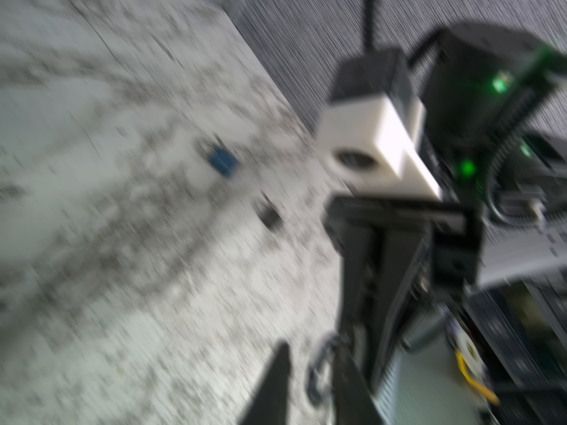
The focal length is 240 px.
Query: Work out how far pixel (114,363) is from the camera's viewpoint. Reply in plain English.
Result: The depth is 212 mm.
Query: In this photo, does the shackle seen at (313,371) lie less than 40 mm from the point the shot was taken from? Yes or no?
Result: No
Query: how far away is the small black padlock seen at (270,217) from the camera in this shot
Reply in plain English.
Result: It's roughly 398 mm from the lens.
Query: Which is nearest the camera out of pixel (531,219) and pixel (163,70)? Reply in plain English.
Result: Should be pixel (531,219).
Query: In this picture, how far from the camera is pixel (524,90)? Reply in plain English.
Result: 133 mm.
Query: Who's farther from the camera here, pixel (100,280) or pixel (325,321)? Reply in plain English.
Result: Pixel (325,321) is the farther one.
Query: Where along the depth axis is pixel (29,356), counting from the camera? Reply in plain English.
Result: Around 189 mm.
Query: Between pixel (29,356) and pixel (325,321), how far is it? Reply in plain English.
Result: I'd say 320 mm.
